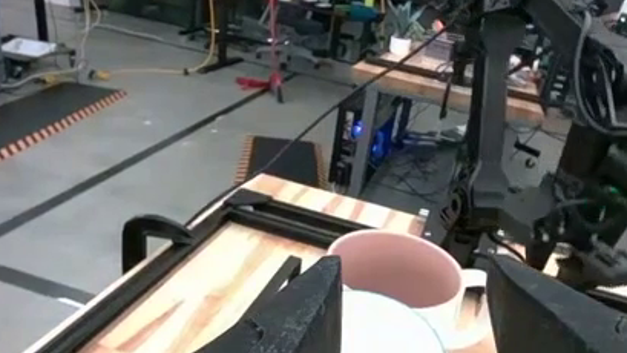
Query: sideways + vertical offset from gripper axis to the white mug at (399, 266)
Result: It's 0.4 in to the right and 4.8 in down.
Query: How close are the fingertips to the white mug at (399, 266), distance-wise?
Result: About 10.1 in straight-line.
